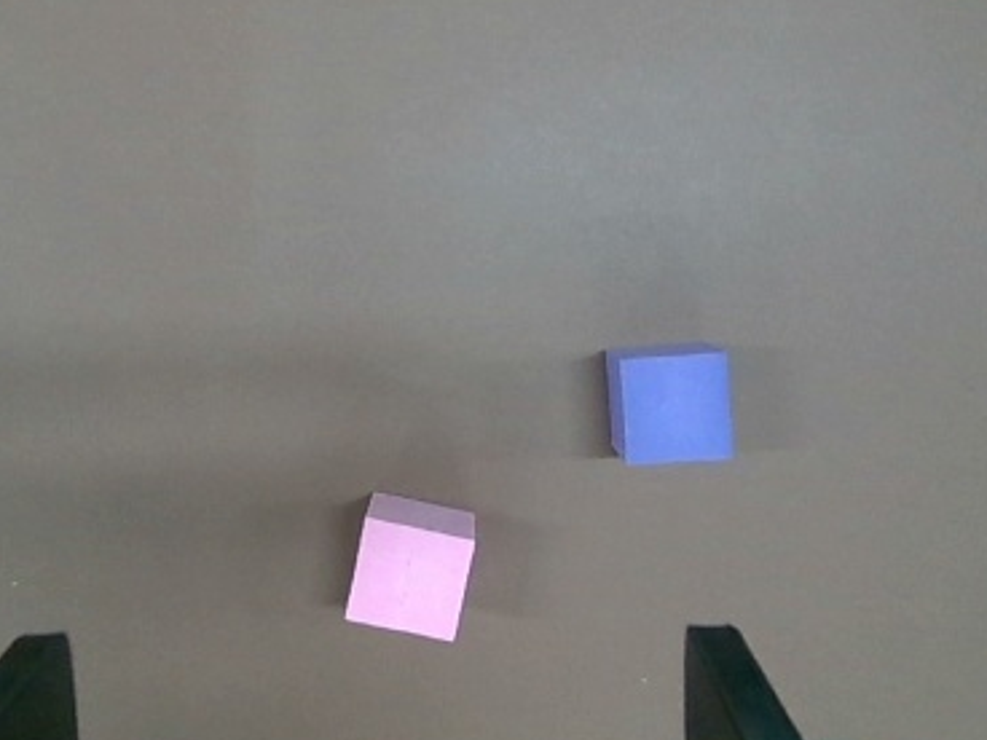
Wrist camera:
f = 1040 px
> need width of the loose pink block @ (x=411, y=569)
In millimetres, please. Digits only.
65
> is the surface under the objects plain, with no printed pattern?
Yes, it's plain
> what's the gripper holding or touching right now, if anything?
Nothing, the jaws are open and empty
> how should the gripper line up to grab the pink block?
Rotate the jaws slightly to match the block's tilt, then close on two opposite side faces.
